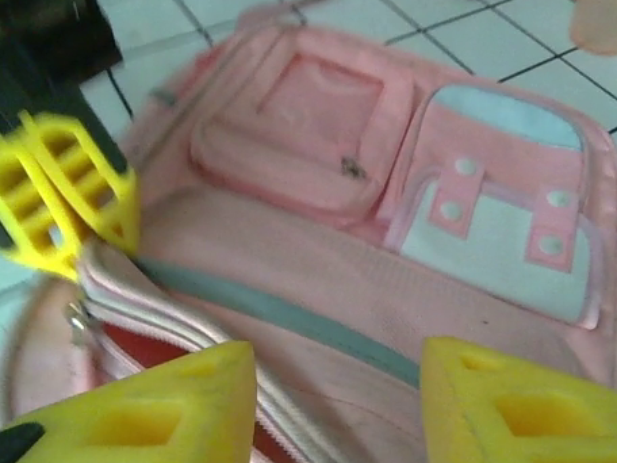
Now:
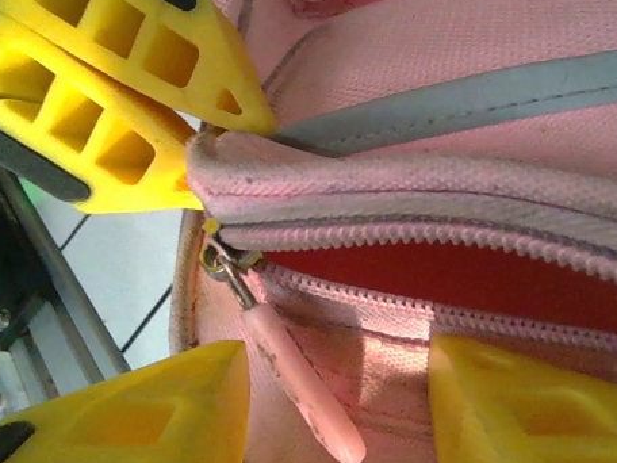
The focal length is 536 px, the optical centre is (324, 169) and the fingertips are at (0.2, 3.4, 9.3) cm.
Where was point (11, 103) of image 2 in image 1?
out of view
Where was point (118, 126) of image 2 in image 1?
[49, 219]
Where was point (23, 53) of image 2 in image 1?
[19, 161]
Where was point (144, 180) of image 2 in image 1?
[47, 252]
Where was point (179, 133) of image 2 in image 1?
[81, 234]
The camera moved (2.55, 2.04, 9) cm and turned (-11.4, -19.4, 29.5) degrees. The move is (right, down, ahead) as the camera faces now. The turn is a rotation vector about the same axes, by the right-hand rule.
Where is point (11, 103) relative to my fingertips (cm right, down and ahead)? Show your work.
Match in image 1: out of view, so can't triangulate
Depth: about 11.0 cm
Right of the camera = (x - centre x) * depth / focal length = (11 - 324) * 11.0 / 536 = -6.4 cm
Down from the camera = (y - centre y) * depth / focal length = (103 - 169) * 11.0 / 536 = -1.4 cm
From the fingertips = (right, down, depth) - fingertips = (-6.4, -1.4, 11.0) - (0.2, 3.4, 9.3) = (-6.6, -4.8, 1.7) cm
Would closing now pinch that exact spot? no
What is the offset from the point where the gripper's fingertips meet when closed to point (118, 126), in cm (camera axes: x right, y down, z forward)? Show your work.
Match in image 1: (49, 219)
Lens distortion: small
Without the rotation = (49, 219) rotated by (11.4, 19.4, -29.5) degrees = (274, 188)
Disparity in x = 274 - 118 = 156 px
Pixels from centre = 274 - 324 = -50 px
Depth = (focal length * move right - pixels from centre * move ahead) / disparity = (536 * 2.55 - (-50) * 9) / 156 = (1366.8 - (-450)) / 156 = 1816.8 / 156 = 11.6 cm
Right of the camera = (x - centre x) * depth / focal length = (118 - 324) * 11.6 / 536 = -4.5 cm
Down from the camera = (y - centre y) * depth / focal length = (126 - 169) * 11.6 / 536 = -0.9 cm
From the fingertips = (right, down, depth) - fingertips = (-4.5, -0.9, 11.6) - (0.2, 3.4, 9.3) = (-4.7, -4.3, 2.3) cm
Would closing now pinch that exact spot? no
